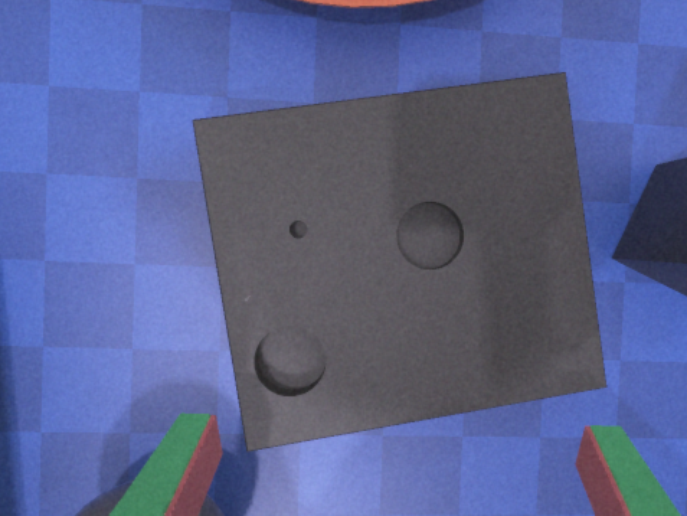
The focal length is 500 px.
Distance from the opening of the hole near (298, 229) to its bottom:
4 millimeters
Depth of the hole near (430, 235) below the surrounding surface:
5 millimeters
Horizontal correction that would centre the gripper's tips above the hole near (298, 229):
47 millimeters
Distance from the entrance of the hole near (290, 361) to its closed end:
6 millimeters
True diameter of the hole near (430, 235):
17 millimeters
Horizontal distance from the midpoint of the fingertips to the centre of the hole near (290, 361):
26 millimeters
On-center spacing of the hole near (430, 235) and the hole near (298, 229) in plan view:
32 millimeters
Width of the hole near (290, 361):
17 millimeters
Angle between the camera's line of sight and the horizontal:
88°
